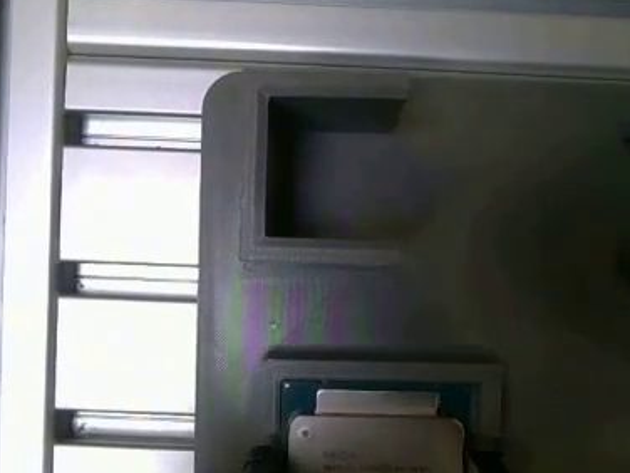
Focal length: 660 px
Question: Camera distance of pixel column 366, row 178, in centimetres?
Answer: 16.8cm

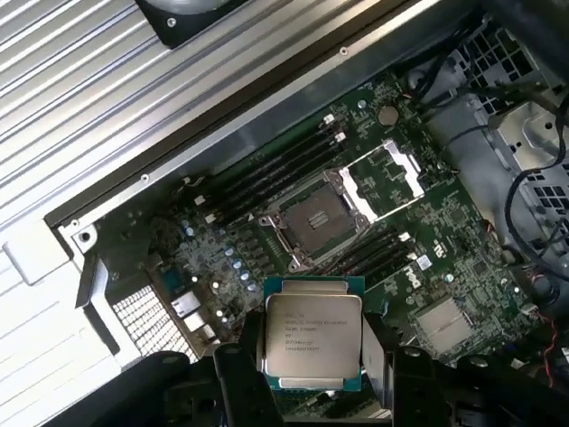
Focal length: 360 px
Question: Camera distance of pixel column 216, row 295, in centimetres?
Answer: 36.0cm

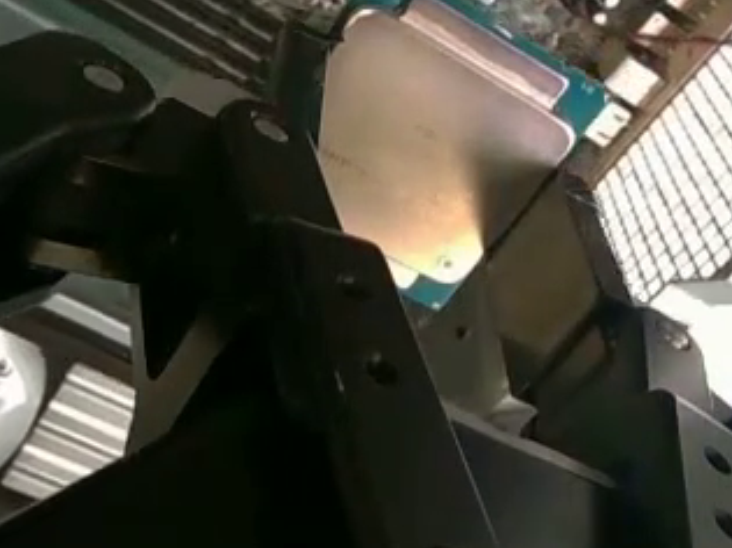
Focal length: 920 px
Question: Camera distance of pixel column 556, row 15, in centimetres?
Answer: 34.2cm

